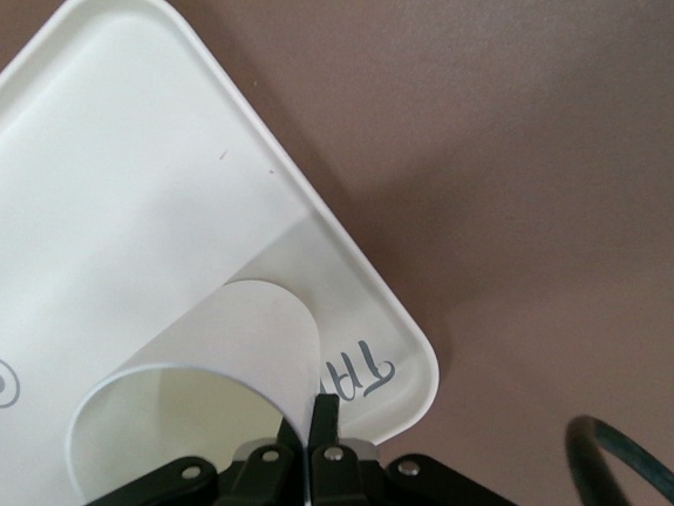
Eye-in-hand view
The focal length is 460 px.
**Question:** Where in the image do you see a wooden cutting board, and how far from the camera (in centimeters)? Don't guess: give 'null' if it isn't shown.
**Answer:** null

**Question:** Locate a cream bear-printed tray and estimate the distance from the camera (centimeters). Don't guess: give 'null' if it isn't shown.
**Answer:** (106,203), 20.1 centimetres

